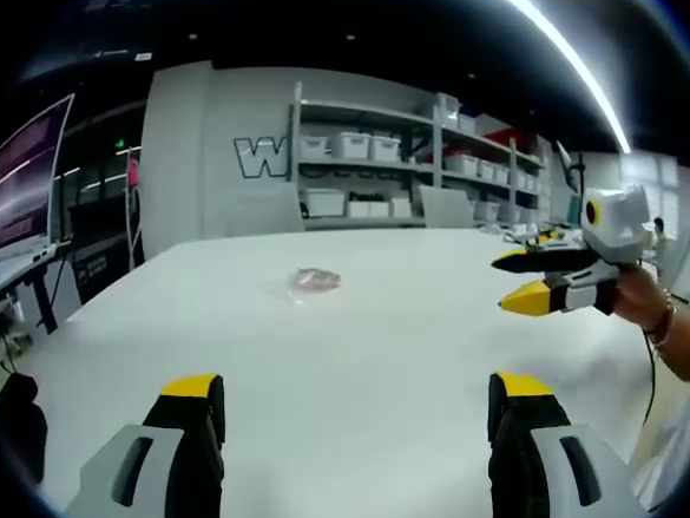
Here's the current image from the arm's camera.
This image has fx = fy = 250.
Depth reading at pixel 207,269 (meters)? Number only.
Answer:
0.61
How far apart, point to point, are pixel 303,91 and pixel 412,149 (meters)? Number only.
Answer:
1.62
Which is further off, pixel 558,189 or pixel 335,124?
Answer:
pixel 558,189
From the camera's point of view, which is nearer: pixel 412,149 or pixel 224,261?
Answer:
pixel 224,261
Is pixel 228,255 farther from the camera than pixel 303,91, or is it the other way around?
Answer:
pixel 303,91
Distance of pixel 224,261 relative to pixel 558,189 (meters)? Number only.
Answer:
6.13
